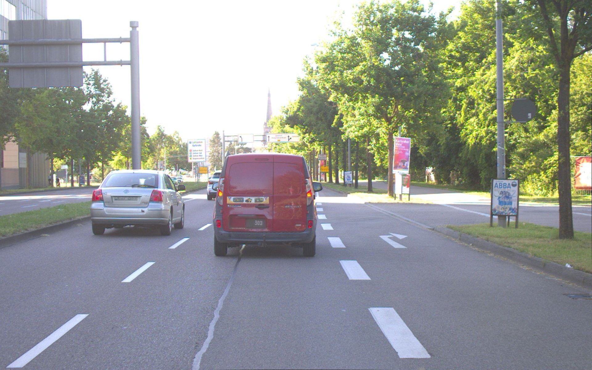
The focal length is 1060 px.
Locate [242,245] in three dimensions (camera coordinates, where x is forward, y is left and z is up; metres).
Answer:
(17.00, 0.84, -1.02)

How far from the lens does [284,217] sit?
17.1m

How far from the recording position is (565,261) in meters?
16.2

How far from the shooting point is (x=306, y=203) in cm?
1715

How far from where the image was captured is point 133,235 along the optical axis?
946 inches

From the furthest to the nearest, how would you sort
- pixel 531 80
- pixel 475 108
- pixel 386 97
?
1. pixel 475 108
2. pixel 531 80
3. pixel 386 97

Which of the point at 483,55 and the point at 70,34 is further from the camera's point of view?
the point at 483,55

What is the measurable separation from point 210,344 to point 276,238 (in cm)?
770

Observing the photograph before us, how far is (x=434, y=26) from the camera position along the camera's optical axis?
48.6m

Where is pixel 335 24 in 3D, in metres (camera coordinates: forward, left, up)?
(48.58, -1.93, 7.18)

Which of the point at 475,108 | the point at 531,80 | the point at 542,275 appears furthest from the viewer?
the point at 475,108

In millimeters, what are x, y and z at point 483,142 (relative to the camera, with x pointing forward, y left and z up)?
(64040, -11518, 2323)

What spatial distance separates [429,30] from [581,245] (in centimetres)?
3075

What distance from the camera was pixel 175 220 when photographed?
23.2 meters

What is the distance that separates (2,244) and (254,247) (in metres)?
4.76

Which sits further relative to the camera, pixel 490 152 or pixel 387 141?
pixel 490 152

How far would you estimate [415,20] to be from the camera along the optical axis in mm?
48248

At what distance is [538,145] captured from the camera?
5601 cm

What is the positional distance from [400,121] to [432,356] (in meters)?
42.1

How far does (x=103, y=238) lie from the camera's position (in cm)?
2270

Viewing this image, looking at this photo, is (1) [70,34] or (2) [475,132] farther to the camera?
(2) [475,132]

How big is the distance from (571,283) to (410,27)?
114 ft

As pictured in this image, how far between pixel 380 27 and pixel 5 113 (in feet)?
120
